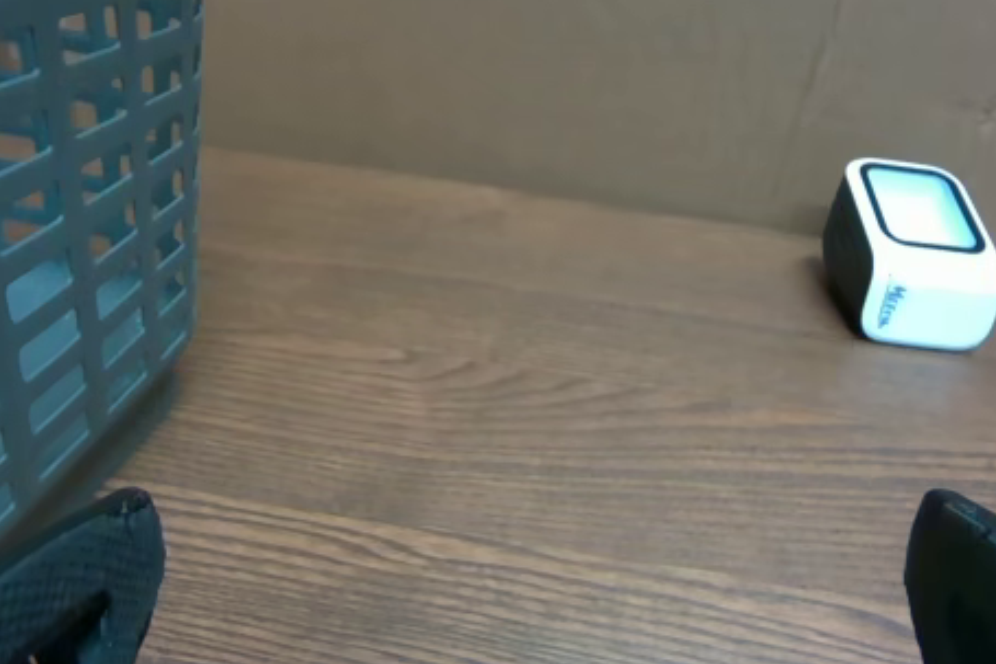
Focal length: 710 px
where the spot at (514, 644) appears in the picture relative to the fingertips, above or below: below
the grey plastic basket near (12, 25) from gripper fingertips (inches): 7
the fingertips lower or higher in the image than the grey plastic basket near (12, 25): lower
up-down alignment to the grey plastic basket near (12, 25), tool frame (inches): up 2
